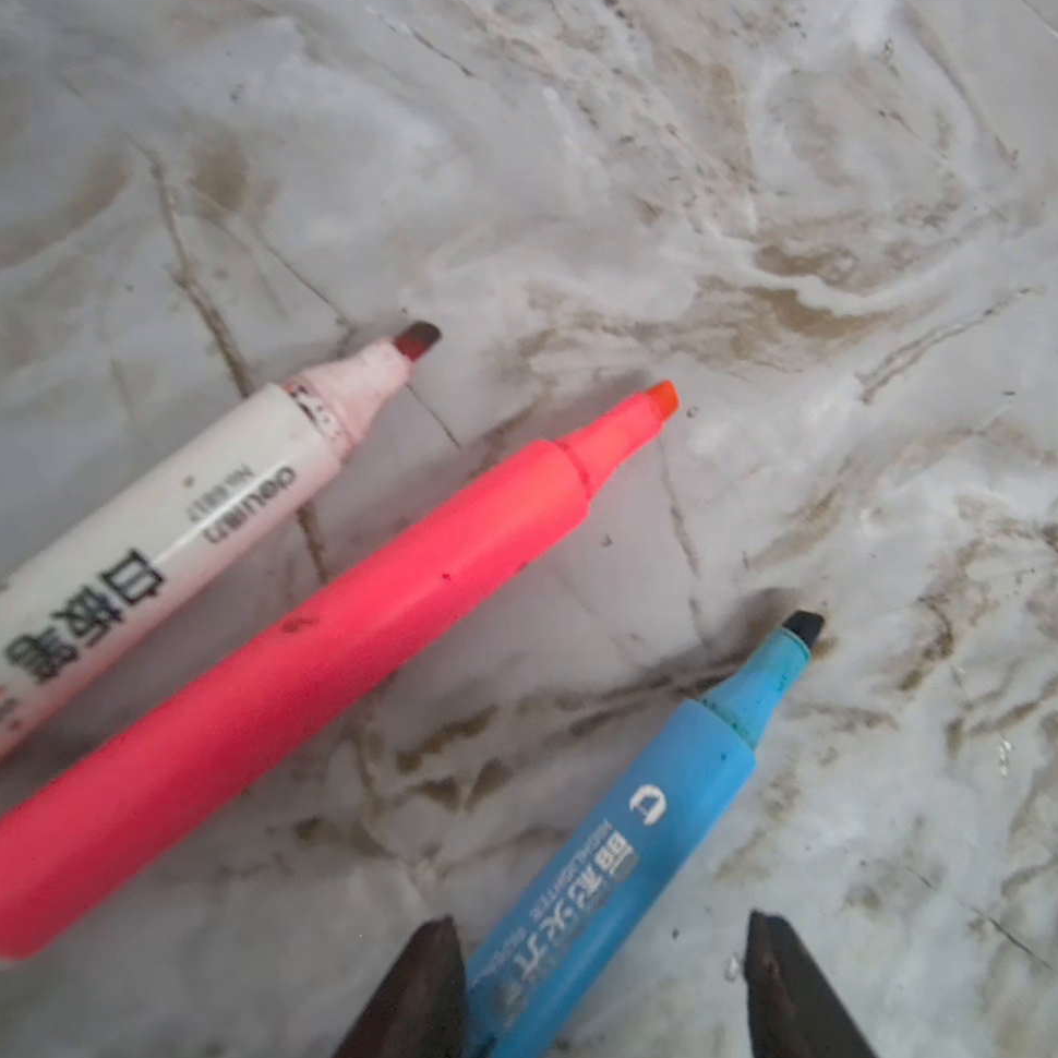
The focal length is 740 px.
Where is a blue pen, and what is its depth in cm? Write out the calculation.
Position in the image: (563, 932)
Edges: (573, 836), (657, 899)
Span in the image = √((657 − 573)² + (899 − 836)²) = 105 px
True span ≈ 1.4 cm
Depth = focal length × true span / span in the image = 740 × 1.4 / 105 = 9.9 cm
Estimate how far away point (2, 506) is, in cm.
10.6
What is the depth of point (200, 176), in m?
0.123
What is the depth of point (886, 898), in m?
0.129
